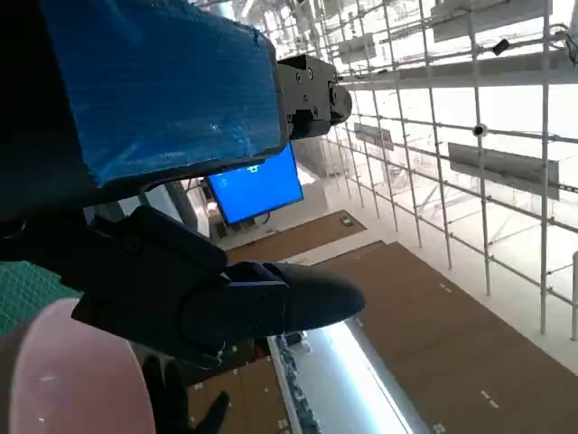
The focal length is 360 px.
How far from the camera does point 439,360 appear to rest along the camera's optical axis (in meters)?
2.465

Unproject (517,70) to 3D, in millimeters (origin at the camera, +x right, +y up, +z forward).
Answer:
(1570, 1012, 2393)

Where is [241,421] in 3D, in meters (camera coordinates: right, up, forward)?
(-0.309, -1.350, 2.348)

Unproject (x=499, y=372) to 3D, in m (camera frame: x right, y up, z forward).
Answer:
(1.369, -0.991, 2.264)

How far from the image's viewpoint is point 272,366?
8.917 ft

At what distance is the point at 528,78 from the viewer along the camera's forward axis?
2.335 metres

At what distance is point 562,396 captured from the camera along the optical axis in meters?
2.048

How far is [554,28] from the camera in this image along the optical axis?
207.4 centimetres

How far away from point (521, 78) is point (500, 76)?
18.1 cm

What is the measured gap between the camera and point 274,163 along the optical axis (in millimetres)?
1428

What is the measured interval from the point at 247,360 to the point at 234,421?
524mm

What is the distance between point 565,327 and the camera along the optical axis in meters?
2.509

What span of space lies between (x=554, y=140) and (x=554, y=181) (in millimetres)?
307

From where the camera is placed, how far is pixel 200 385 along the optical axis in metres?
2.719

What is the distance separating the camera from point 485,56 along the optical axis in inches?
103.63
